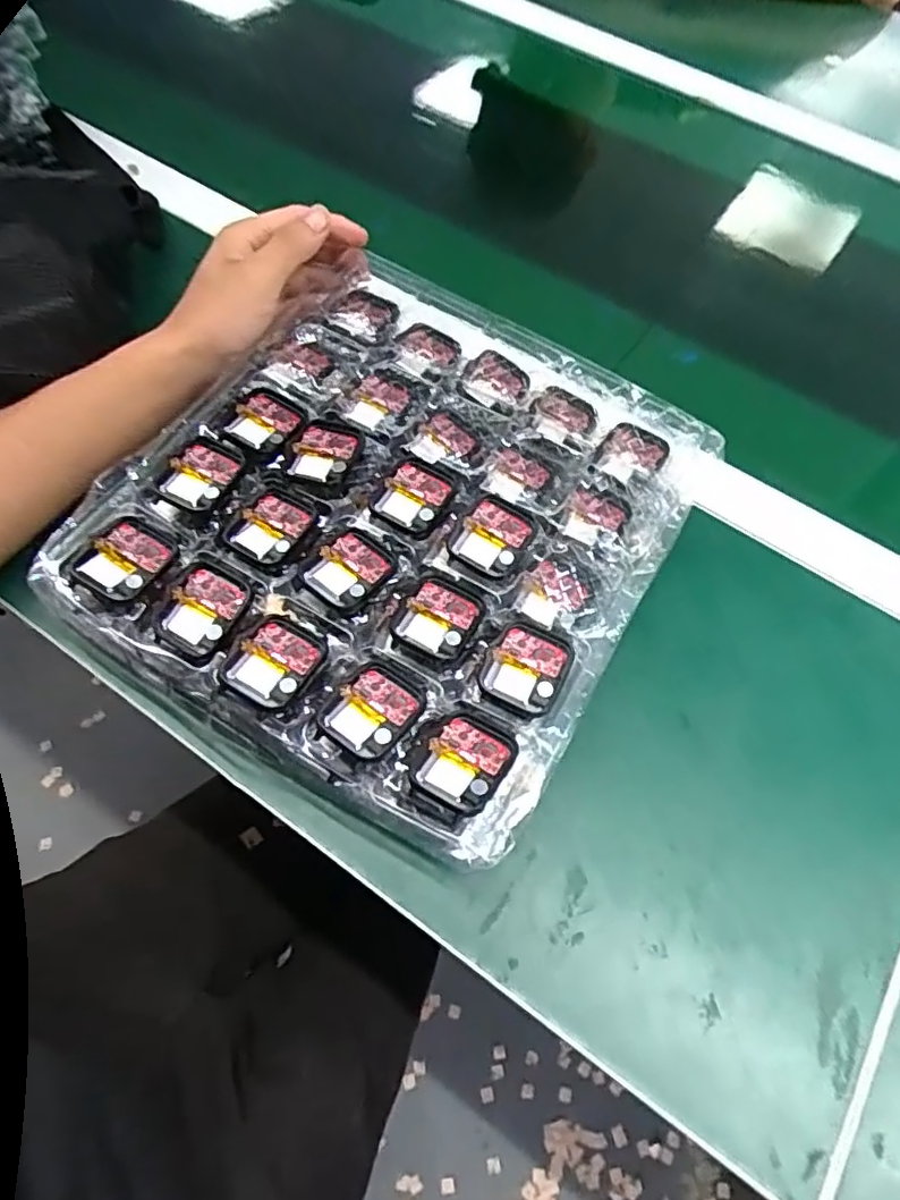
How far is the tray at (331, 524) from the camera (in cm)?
36.6
